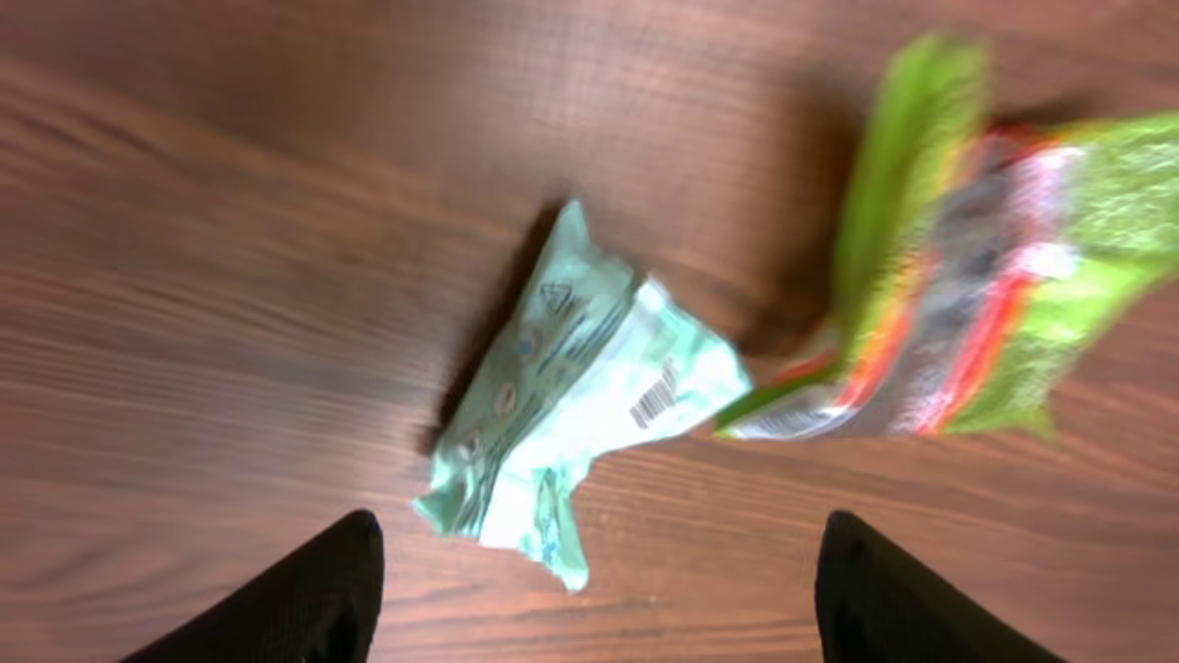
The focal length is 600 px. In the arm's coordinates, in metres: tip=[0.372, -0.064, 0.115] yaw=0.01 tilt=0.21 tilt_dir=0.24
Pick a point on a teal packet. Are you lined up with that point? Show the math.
Teal packet: pixel (573, 398)
Spot straight below the gripper: (524, 306)
Offset right in the picture ≈ 0.012 m
Offset up in the picture ≈ -0.019 m
Picture right, in the arm's axes = (cos(yaw), sin(yaw)) = (cos(0.01), sin(0.01)) = (1.000, 0.010)
Picture up, in the arm's axes = (-sin(yaw), cos(yaw)) = (-0.010, 1.000)
Move = offset right × picture right + offset up × picture up = 0.012 × (1.000, 0.010) + (-0.019) × (-0.010, 1.000) = (0.012, -0.019) m
Goal = tip + move = (0.372, -0.064) + (0.012, -0.019) = (0.384, -0.083) m
Distance to move = √(0.012² + (-0.019)²) = 0.022 m
Lined up (within 0.02 m)? 0.022 ≥ 0.02, so no
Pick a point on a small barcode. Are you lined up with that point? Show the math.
Small barcode: pixel (649, 395)
Spot straight below the gripper: (524, 306)
Offset right in the picture ≈ 0.036 m
Offset up in the picture ≈ -0.023 m
Picture right, in the arm's axes = (cos(yaw), sin(yaw)) = (cos(0.01), sin(0.01)) = (1.000, 0.010)
Picture up, in the arm's axes = (-sin(yaw), cos(yaw)) = (-0.010, 1.000)
Move = offset right × picture right + offset up × picture up = 0.036 × (1.000, 0.010) + (-0.023) × (-0.010, 1.000) = (0.036, -0.023) m
Goal = tip + move = (0.372, -0.064) + (0.036, -0.023) = (0.408, -0.087) m
Distance to move = √(0.036² + (-0.023)²) = 0.043 m
Lined up (within 0.02 m)? 0.043 ≥ 0.02, so no
